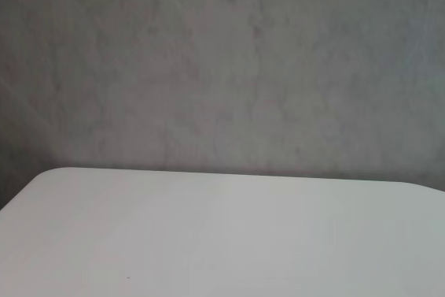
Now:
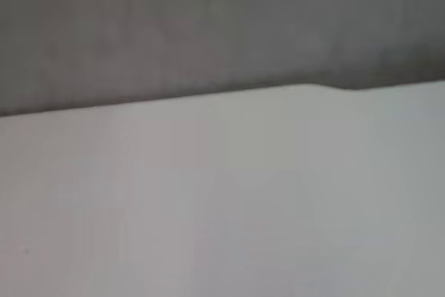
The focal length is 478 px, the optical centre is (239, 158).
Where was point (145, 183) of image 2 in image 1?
[246, 238]
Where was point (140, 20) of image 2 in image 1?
[259, 96]
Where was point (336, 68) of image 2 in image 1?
[434, 170]
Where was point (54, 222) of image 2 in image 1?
[157, 256]
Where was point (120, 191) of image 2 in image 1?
[222, 240]
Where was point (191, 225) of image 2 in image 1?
[296, 280]
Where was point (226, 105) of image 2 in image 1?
[323, 186]
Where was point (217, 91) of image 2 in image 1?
[313, 175]
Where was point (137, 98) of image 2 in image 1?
[236, 170]
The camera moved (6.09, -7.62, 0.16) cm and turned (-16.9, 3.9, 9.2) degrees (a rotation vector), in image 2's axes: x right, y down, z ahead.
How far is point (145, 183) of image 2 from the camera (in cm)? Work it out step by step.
Match in image 1: (246, 238)
Lens distortion: small
Without the rotation = (246, 238) rotated by (16.9, -3.9, -9.2) degrees = (215, 97)
Disparity in y = 97 - 183 = -86 px
Pixels from centre = 97 - 158 = -61 px
Depth = (focal length * move down - pixels from centre * move ahead) / disparity = (478 * (-7.62) - (-61) * 0.16) / (-86) = (-3642.36 - (-9.76)) / (-86) = -3632.6 / (-86) = 42.2 cm
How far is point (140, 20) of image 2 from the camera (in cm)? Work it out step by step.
Match in image 1: (259, 96)
Lens distortion: small
Without the rotation = (259, 96) rotated by (16.9, -3.9, -9.2) degrees = (204, -57)
Disparity in y = -57 - 20 = -77 px
Pixels from centre = -57 - 158 = -215 px
Depth = (focal length * move down - pixels from centre * move ahead) / disparity = (478 * (-7.62) - (-215) * 0.16) / (-77) = (-3642.36 - (-34.4)) / (-77) = -3607.96 / (-77) = 46.9 cm
